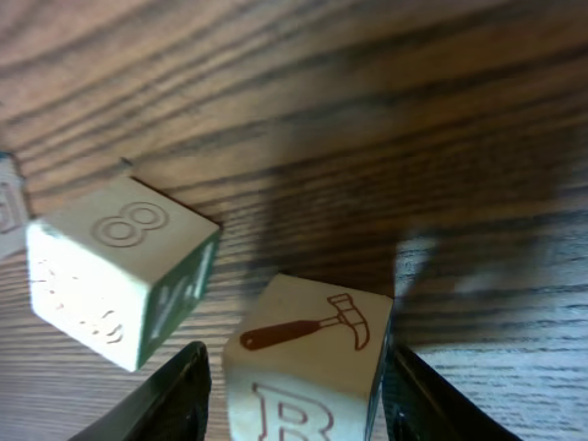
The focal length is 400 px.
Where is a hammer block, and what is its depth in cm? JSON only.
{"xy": [304, 349], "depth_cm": 8.0}
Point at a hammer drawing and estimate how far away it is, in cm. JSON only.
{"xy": [257, 338], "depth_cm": 8.2}
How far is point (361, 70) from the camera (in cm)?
7.6
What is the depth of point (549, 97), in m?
0.067
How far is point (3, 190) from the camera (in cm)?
12.1
